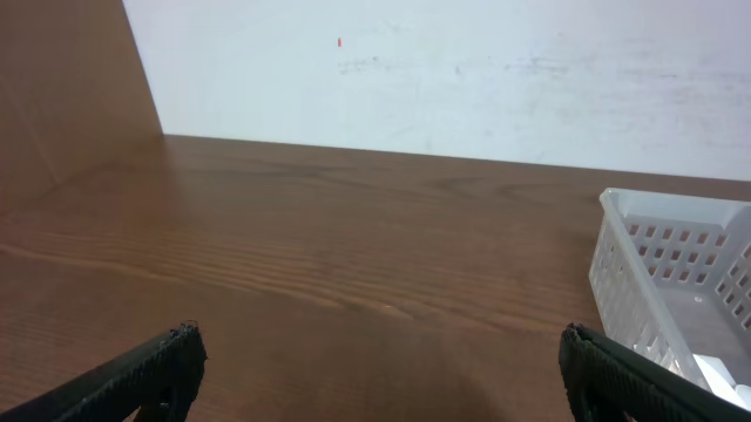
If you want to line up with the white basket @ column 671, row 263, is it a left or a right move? right
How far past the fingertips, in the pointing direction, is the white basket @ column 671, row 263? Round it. 9 inches
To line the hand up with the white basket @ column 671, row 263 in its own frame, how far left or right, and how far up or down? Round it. 11 inches to the right / 5 inches down
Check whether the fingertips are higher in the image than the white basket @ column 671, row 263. no
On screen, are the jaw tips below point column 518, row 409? no
